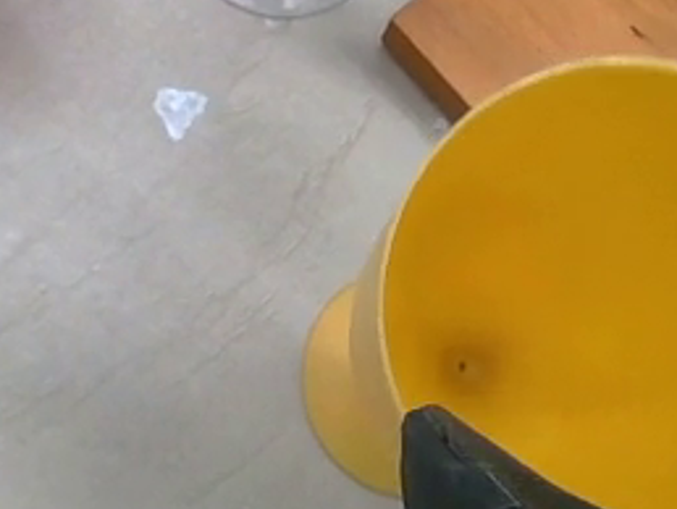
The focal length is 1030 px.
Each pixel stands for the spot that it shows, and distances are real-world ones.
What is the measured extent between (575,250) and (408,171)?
12.3 cm

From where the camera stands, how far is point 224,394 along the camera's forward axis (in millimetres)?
318

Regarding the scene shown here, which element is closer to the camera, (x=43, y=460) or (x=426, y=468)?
(x=426, y=468)

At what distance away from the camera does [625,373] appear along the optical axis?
22.5cm

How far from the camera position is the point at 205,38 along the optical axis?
339mm

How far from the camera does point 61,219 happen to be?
1.051ft

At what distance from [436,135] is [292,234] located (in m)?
0.057

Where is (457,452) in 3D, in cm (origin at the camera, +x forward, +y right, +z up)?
(12.5, 1.4, -2.4)

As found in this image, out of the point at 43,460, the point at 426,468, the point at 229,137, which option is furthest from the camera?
the point at 229,137

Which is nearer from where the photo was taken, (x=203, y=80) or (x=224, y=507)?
(x=224, y=507)

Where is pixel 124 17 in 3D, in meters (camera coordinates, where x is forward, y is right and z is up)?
(0.336, -0.070, 0.078)

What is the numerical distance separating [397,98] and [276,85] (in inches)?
1.55

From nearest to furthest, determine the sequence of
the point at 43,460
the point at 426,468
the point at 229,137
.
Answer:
the point at 426,468 → the point at 43,460 → the point at 229,137

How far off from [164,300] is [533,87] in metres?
0.175

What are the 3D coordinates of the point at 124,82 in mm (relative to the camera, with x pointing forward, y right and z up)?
(332, -69, 56)

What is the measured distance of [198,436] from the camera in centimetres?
31.4

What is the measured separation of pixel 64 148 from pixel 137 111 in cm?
2.6

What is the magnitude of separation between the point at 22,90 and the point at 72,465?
0.121 metres

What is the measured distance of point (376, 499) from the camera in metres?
0.319

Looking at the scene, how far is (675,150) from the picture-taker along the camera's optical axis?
19.1 cm

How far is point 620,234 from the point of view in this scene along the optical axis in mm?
212

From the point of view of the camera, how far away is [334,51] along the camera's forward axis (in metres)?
0.344
